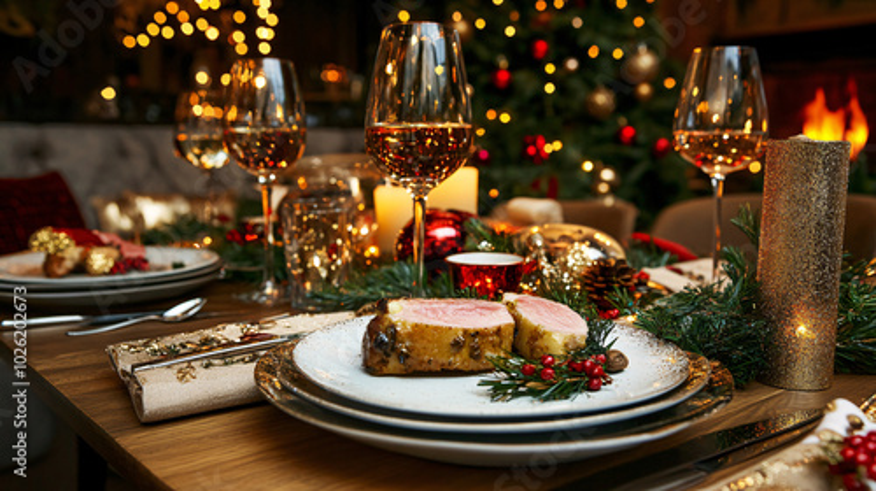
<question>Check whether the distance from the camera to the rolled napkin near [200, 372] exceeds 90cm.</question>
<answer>no</answer>
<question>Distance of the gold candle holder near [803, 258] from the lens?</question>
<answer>approx. 67.5cm</answer>
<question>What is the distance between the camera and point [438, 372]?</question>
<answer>approx. 63.5cm</answer>
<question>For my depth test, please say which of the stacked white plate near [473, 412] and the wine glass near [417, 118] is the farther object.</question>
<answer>the wine glass</answer>
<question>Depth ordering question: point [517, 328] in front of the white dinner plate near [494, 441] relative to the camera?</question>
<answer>no</answer>
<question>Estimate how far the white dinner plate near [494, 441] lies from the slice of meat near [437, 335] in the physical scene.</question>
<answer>approx. 9.3cm</answer>
